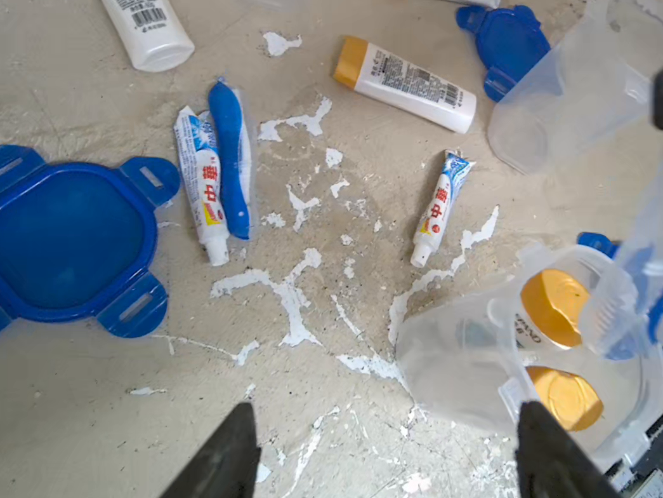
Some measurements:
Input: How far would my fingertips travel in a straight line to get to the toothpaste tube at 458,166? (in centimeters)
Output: 26.2
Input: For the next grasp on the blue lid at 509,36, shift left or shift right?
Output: right
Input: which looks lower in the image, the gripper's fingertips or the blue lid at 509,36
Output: the gripper's fingertips
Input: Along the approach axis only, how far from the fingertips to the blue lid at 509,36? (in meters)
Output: 0.382
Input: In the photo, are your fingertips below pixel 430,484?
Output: no
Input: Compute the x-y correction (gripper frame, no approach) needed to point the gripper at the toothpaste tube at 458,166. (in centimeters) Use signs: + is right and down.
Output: (5.5, 5.3)
